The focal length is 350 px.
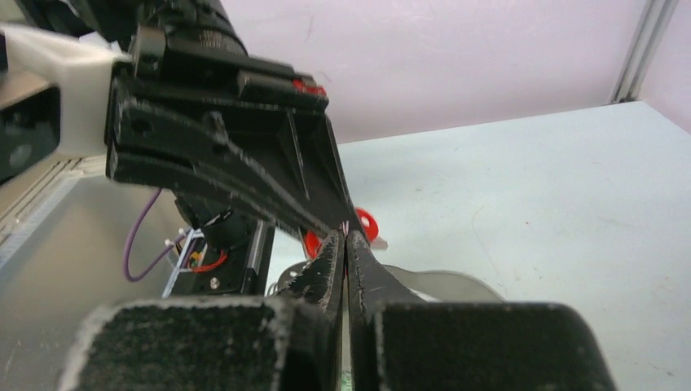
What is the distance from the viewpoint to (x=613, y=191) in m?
0.518

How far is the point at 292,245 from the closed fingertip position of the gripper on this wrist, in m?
0.402

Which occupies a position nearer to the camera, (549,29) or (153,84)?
(153,84)

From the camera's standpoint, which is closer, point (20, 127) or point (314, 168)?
point (20, 127)

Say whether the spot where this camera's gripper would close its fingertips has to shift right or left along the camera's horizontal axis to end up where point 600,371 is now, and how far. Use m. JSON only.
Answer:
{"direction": "right", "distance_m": 0.023}

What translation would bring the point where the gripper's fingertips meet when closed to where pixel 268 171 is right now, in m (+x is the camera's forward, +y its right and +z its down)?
(0.019, -0.038, -0.029)

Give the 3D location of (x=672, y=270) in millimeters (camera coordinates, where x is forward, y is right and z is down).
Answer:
(414, 387, 88)

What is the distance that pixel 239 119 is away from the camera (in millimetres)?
169

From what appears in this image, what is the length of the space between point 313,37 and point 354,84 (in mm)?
121

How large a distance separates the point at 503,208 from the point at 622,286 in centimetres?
17.1

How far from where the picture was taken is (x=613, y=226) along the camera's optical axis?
1.548 ft

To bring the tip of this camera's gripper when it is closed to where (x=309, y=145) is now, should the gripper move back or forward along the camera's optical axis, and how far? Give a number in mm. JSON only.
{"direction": "forward", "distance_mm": 46}

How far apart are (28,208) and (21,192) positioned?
0.293 ft

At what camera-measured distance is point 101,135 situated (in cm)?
16.6

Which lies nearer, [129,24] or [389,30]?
[129,24]

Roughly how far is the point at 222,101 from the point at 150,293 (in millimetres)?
461

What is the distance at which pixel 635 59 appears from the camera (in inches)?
26.35

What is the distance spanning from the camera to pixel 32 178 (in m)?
0.821

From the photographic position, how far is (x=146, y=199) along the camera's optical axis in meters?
0.691

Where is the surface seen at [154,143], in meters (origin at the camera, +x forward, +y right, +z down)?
(0.148, -0.083, -0.023)

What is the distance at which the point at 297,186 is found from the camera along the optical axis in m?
0.172

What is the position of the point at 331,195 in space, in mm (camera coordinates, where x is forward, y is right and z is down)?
(181, -9, -1)

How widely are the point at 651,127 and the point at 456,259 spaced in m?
0.462

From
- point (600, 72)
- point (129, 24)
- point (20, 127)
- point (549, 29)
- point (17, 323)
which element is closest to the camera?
point (20, 127)

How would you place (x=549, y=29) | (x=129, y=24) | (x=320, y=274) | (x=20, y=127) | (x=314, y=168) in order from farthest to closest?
(x=549, y=29), (x=129, y=24), (x=314, y=168), (x=20, y=127), (x=320, y=274)

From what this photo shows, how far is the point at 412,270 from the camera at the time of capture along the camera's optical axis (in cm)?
47.0

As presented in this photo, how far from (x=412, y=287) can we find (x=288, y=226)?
0.318 metres
